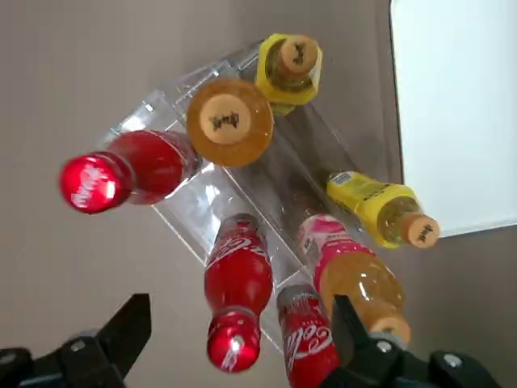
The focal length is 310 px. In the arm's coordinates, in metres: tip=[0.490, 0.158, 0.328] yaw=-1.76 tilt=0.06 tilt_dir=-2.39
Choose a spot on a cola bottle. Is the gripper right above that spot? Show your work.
Cola bottle: at (237, 274)
Where the gripper would land: (245, 250)
Gap right in the picture ≈ -0.005 m
Gap up in the picture ≈ -0.008 m
Picture right, in the arm's axes = (cos(yaw), sin(yaw)) = (cos(-1.76), sin(-1.76)) = (-0.188, -0.982)
Picture up, in the arm's axes = (-sin(yaw), cos(yaw)) = (0.982, -0.188)
Move = gap right × picture right + gap up × picture up = -0.005 × (-0.188, -0.982) + (-0.008) × (0.982, -0.188) = (-0.007, 0.006) m
Goal = tip + move = (0.490, 0.158) + (-0.007, 0.006) = (0.483, 0.164) m
Length of the move = √((-0.007)² + 0.006²) = 0.009 m
Lined up (within 0.02 m)? 0.009 < 0.02, so yes
